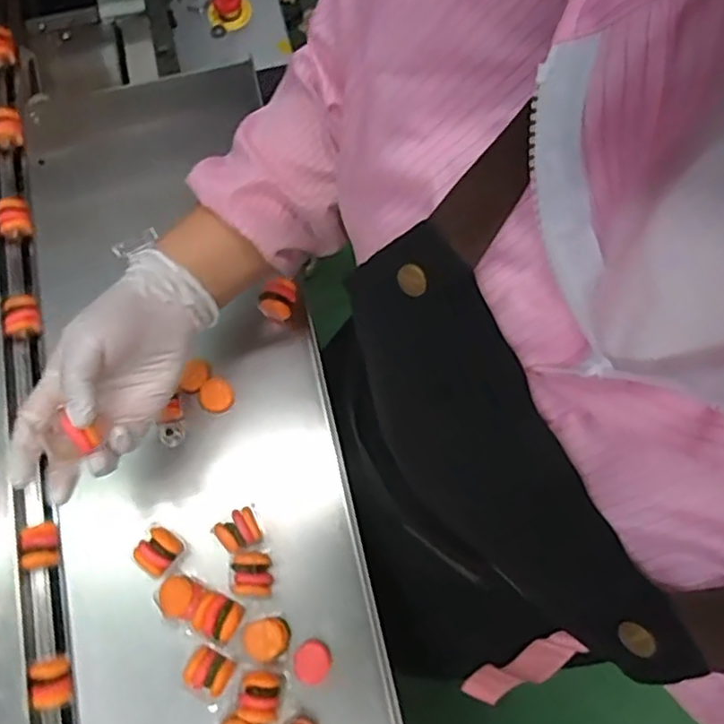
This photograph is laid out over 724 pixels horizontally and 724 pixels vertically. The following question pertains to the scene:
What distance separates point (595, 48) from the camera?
199 millimetres

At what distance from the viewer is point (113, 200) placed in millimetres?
958

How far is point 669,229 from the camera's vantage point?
244 millimetres

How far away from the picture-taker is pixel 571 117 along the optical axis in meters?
0.205

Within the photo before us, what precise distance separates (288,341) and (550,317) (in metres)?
0.347

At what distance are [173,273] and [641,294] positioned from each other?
30.0 centimetres

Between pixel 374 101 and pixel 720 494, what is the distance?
0.206 metres

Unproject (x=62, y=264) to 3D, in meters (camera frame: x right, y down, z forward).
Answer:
(-0.447, -0.145, 0.987)

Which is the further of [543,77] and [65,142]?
[65,142]

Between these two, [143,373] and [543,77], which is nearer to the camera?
[543,77]

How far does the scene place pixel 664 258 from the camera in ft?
0.815

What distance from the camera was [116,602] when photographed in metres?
0.517

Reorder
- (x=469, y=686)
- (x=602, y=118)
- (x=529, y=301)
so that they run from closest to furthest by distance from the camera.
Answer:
(x=602, y=118) < (x=529, y=301) < (x=469, y=686)

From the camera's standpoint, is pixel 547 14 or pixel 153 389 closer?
pixel 547 14

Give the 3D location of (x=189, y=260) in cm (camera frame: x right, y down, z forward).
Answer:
(-11.8, -6.9, 45.4)

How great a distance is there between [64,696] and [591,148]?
0.516 meters

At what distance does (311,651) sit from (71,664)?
184mm

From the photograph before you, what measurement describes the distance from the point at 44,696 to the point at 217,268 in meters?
0.341

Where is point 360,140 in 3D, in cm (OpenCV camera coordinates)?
(-0.1, -10.0, 30.2)

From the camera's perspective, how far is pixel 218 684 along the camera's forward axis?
474 mm

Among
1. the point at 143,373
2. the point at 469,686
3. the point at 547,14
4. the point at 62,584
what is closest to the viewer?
the point at 547,14

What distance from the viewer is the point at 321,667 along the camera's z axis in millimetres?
493

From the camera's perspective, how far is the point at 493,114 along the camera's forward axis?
272mm
